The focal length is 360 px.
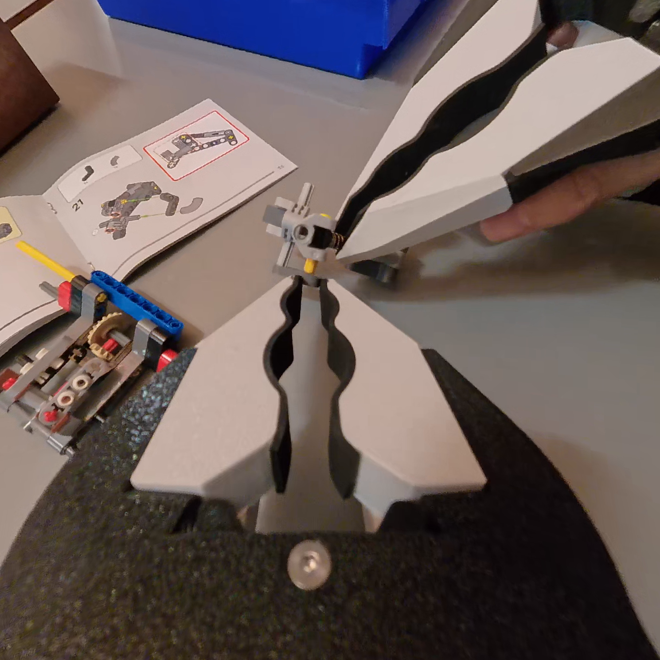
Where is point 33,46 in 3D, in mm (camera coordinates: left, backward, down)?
(266, -298, -254)

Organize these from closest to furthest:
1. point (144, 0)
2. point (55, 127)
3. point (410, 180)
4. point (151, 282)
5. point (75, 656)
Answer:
1. point (75, 656)
2. point (410, 180)
3. point (151, 282)
4. point (55, 127)
5. point (144, 0)

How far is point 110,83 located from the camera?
270mm

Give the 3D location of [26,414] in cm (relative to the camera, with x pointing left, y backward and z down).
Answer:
(13.1, -14.9, 3.6)

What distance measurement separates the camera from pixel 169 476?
65 millimetres

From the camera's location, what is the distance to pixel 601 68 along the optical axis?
3.76 inches

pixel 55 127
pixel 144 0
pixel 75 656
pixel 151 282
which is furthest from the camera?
pixel 144 0

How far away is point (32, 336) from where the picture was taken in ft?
0.596

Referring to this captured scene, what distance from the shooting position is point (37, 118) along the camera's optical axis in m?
0.252

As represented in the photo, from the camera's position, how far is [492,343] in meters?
0.171

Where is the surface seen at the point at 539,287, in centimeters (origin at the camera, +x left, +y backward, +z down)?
(-10.3, -18.1, -2.2)

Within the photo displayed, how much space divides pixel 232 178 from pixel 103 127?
0.121 metres

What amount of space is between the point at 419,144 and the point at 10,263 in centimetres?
21.5

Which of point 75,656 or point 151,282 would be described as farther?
point 151,282

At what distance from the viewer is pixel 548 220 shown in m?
0.122

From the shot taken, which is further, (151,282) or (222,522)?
(151,282)

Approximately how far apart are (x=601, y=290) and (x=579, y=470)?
0.287 ft

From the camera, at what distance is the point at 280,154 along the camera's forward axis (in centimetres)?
22.7

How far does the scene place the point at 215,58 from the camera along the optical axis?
0.275 metres

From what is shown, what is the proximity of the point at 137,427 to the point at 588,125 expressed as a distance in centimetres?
13.1

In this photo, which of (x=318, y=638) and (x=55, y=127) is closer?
(x=318, y=638)

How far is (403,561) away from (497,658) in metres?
0.014

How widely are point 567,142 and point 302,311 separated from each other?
0.400 feet
